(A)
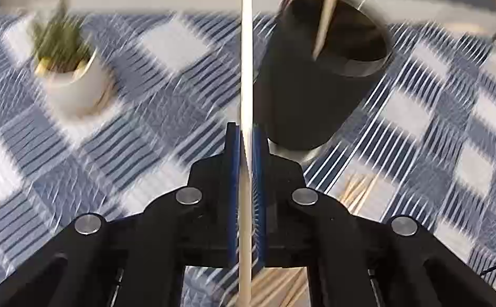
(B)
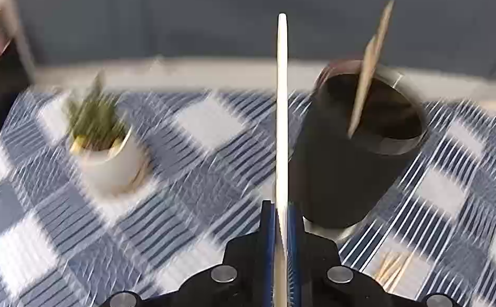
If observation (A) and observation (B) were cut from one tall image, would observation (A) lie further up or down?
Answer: down
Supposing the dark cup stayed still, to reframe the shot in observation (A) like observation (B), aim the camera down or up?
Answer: up
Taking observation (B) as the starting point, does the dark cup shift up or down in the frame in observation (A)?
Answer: up
